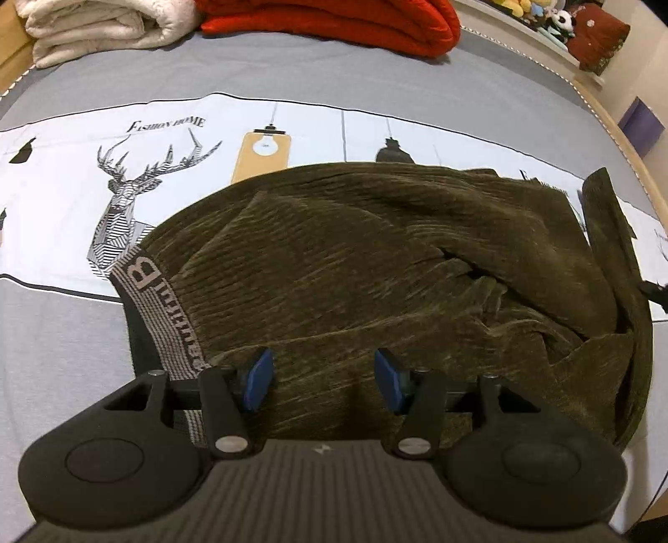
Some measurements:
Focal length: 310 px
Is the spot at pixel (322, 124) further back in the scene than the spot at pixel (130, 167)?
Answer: yes
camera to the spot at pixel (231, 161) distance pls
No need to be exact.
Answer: 34 centimetres
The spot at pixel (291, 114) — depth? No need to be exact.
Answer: 40 centimetres
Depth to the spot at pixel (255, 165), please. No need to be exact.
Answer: 34 centimetres
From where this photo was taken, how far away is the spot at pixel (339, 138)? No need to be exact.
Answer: 38 centimetres
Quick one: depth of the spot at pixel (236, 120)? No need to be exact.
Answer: 37 centimetres
